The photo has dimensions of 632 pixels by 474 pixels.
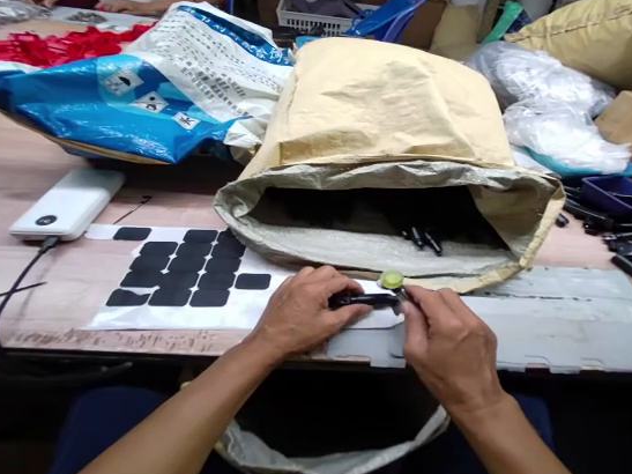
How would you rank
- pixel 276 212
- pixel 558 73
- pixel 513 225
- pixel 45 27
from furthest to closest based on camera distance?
pixel 45 27 > pixel 558 73 > pixel 276 212 > pixel 513 225

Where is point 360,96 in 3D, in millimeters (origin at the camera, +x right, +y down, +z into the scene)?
(64, -280, 508)

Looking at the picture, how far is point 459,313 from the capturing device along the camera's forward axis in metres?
0.349

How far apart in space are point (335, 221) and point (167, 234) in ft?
0.742

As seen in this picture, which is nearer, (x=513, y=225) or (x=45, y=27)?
(x=513, y=225)

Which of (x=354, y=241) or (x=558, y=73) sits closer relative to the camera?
(x=354, y=241)

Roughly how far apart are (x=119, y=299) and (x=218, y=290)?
0.337 feet

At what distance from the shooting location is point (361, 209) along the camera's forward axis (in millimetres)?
565

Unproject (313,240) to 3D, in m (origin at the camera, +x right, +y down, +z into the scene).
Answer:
(0.000, 0.004, 0.535)

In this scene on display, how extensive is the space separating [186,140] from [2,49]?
708 mm

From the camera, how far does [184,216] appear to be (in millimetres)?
566

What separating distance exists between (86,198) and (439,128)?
1.617ft

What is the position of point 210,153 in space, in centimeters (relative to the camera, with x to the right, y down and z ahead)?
(-17.4, -18.8, 63.2)

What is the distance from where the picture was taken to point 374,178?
1.527ft

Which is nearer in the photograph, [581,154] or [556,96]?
[581,154]

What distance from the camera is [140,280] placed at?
49.7 centimetres

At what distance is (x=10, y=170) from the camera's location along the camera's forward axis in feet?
2.027

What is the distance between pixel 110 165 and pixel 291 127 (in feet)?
1.115

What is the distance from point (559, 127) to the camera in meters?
0.581

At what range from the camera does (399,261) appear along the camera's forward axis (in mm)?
504

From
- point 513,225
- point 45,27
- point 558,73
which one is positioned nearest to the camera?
point 513,225

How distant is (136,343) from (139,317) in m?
0.035

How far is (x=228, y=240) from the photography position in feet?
1.750
